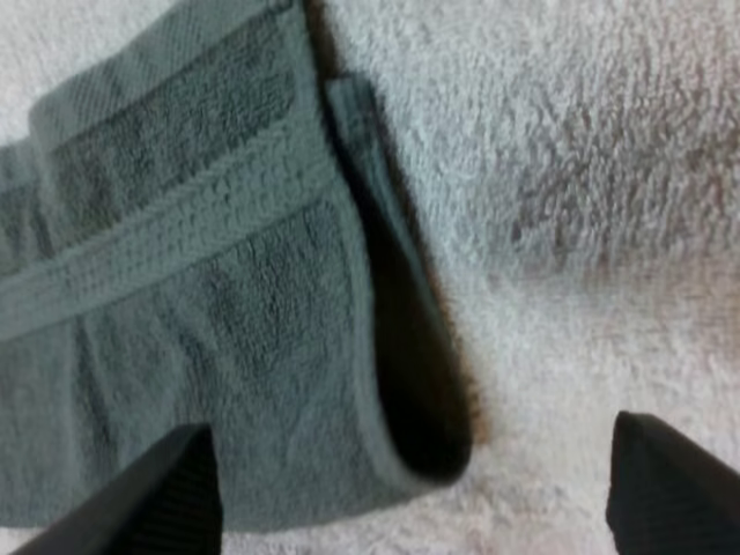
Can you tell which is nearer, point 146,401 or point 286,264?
point 286,264

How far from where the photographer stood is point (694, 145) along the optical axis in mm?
146

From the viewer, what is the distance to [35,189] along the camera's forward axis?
0.893ft

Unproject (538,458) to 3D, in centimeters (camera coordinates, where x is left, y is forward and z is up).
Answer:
(-4.1, 18.2, -4.4)

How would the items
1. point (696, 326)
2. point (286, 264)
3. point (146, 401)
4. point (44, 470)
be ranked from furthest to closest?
point (44, 470)
point (146, 401)
point (286, 264)
point (696, 326)

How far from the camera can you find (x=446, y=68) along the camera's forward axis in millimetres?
171

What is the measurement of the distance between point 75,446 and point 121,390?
0.049 meters

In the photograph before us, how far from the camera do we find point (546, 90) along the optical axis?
0.160 meters

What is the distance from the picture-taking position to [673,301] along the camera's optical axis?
0.155m

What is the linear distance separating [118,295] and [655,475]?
21.3 cm

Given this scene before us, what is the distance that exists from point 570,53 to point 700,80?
2.7 centimetres

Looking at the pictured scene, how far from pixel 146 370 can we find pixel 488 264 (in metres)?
0.147

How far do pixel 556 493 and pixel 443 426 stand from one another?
0.112 feet

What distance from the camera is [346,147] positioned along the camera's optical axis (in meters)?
0.191

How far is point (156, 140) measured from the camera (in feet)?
0.755

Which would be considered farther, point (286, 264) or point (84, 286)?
point (84, 286)

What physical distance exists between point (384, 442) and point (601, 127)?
0.102 meters

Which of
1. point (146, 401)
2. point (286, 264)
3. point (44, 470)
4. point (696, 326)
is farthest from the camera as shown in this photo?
point (44, 470)

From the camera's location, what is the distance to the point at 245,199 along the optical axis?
21.6 cm

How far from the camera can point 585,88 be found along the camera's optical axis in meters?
0.155

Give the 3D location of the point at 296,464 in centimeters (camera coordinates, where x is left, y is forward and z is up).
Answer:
(2.6, 22.8, -5.7)

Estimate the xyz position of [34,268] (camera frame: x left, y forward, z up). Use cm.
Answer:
(13.9, 28.6, 0.8)

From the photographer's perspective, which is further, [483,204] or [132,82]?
[132,82]
